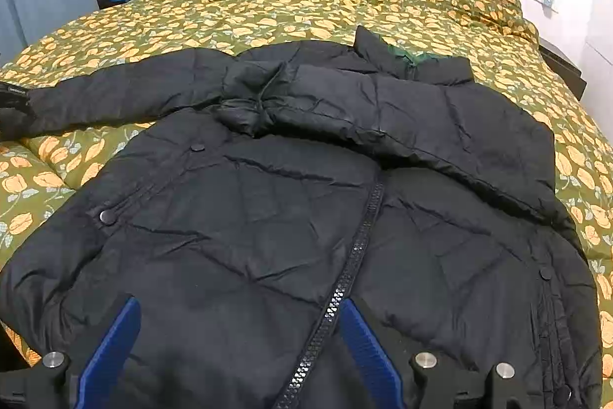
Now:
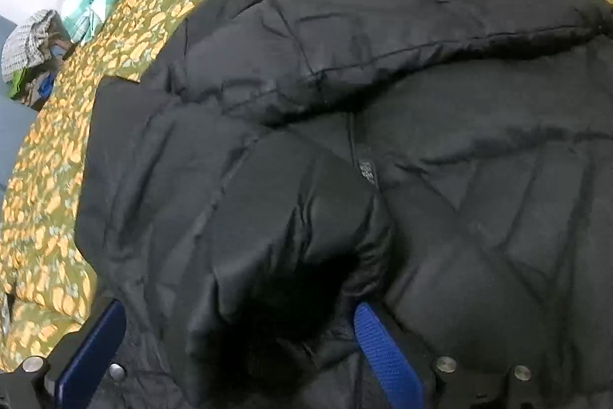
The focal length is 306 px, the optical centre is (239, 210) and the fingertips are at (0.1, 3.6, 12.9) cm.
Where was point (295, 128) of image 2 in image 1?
[348, 151]
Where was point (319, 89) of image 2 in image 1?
[376, 140]
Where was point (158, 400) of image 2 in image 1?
[142, 247]
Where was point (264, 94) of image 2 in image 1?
[343, 120]
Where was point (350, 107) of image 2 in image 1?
[382, 163]
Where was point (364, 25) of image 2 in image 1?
[418, 129]
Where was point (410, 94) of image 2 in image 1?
[421, 176]
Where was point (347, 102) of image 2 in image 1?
[384, 159]
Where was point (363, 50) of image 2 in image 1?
[411, 140]
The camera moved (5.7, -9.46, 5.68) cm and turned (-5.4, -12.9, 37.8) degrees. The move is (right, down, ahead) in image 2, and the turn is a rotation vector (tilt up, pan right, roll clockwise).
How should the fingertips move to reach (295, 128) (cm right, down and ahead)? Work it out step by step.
In image 1: (348, 151)
Lens distortion: too large to triangulate
Estimated depth ≈ 17.2 cm
Right of the camera ≈ 3.3 cm
Down from the camera ≈ -4.8 cm
Offset = (right, down, depth) − fingertips = (3.3, -4.8, 17.2) − (0.1, 3.6, 12.9) = (3.2, -8.4, 4.3) cm
Would closing now pinch that exact spot? no
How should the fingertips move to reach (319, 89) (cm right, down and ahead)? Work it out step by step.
In image 1: (376, 140)
Lens distortion: too large to triangulate
Estimated depth ≈ 15.1 cm
Right of the camera ≈ 4.3 cm
Down from the camera ≈ -6.5 cm
Offset = (right, down, depth) − fingertips = (4.3, -6.5, 15.1) − (0.1, 3.6, 12.9) = (4.2, -10.1, 2.2) cm
Would closing now pinch that exact spot? no
